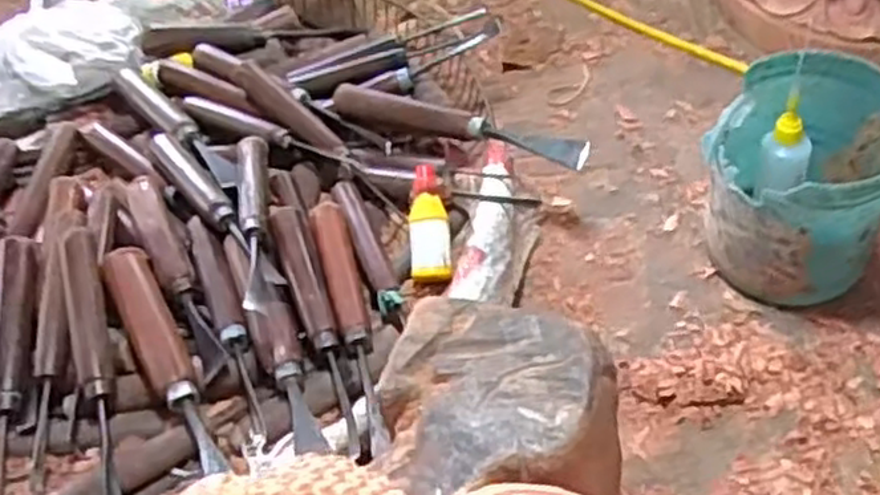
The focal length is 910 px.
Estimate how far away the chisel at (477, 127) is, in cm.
61.3
